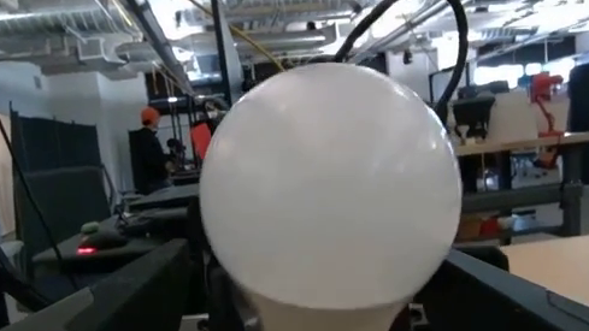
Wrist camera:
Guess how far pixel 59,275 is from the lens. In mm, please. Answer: about 903 mm
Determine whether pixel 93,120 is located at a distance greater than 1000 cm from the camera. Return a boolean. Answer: false
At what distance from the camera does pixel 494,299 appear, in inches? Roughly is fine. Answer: about 3 in
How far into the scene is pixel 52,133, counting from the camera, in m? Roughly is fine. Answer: about 4.37 m
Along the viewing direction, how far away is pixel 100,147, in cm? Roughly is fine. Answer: about 508 cm
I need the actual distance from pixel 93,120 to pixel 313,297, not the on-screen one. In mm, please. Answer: about 5672 mm
